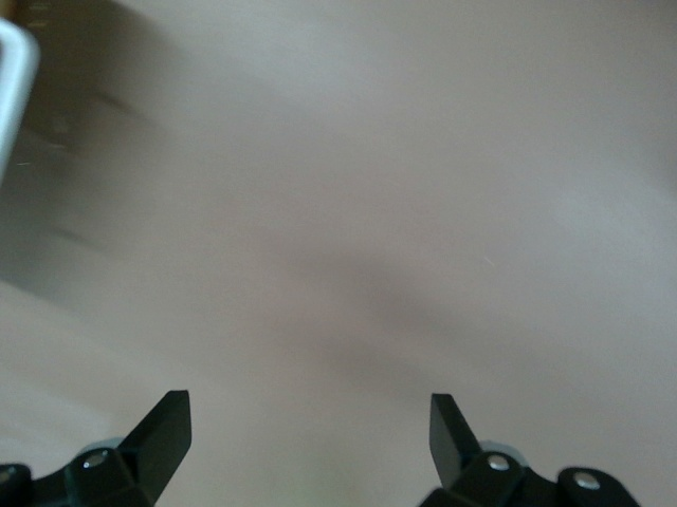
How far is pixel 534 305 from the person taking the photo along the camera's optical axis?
1.666 ft

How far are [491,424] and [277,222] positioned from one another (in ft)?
1.288

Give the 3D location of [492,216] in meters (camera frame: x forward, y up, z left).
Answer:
(0.481, 0.046, -0.178)

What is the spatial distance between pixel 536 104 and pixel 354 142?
0.205 meters

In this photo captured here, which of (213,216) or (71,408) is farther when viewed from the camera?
(71,408)

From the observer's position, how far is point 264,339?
52.7 centimetres

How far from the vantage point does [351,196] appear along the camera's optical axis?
1.570 ft

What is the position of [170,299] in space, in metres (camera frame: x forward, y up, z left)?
(0.515, -0.056, 0.215)

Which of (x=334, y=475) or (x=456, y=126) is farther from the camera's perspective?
(x=334, y=475)

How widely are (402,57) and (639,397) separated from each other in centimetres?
52.9

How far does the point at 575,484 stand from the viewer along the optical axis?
9.6cm

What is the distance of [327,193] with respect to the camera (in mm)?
478

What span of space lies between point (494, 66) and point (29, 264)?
601 mm

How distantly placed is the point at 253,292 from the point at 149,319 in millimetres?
142

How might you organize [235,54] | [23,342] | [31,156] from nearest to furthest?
1. [235,54]
2. [31,156]
3. [23,342]

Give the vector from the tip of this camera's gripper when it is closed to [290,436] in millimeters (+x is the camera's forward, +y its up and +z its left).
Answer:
(399, -192, 59)

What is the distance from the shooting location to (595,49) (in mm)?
434

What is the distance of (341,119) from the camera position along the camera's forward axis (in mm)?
457

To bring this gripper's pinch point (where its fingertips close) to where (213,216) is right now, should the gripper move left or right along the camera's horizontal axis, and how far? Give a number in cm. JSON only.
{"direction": "left", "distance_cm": 14.2}

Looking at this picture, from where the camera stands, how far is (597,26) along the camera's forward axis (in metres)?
0.429

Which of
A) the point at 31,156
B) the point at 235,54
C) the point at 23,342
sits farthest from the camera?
the point at 23,342

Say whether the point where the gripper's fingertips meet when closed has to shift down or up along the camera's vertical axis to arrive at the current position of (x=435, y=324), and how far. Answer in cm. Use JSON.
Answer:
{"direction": "down", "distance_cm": 2.8}

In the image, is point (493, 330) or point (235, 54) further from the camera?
point (493, 330)

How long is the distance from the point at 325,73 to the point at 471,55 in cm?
15.9

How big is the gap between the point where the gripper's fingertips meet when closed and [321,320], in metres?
0.356

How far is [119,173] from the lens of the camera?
47.7 centimetres

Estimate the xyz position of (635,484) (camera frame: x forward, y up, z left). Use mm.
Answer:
(571, -323, -413)
